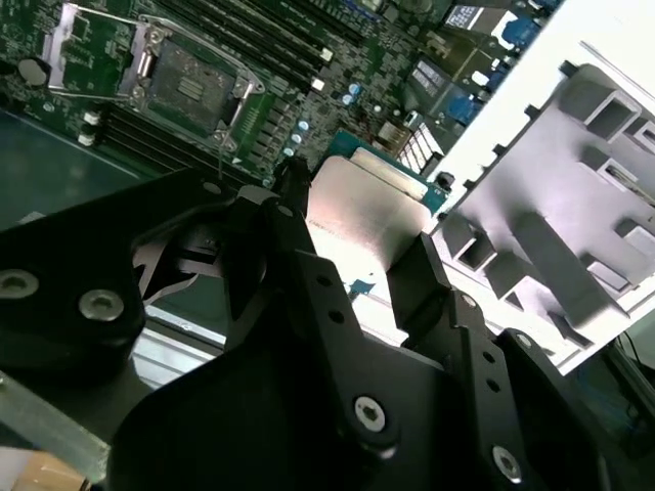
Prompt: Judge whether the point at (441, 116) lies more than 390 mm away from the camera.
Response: no

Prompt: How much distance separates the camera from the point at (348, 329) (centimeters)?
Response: roughly 8 cm

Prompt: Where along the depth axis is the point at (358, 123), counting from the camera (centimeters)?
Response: roughly 33 cm

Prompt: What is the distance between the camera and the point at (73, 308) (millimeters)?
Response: roughly 60 mm

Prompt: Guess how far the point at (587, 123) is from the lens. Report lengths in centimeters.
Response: roughly 30 cm

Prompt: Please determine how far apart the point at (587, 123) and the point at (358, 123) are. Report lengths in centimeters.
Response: roughly 17 cm

